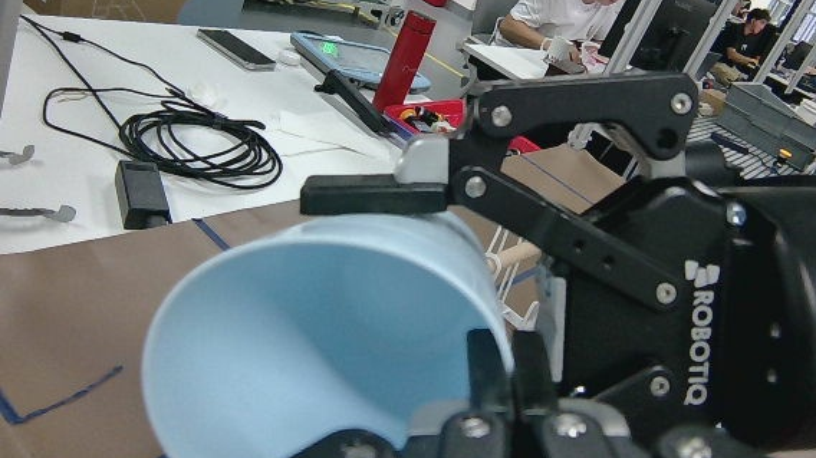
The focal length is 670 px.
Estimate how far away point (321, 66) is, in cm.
143.8
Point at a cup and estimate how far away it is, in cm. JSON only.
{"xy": [326, 326], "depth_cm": 20.1}
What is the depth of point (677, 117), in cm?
17.9
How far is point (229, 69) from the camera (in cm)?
128.4
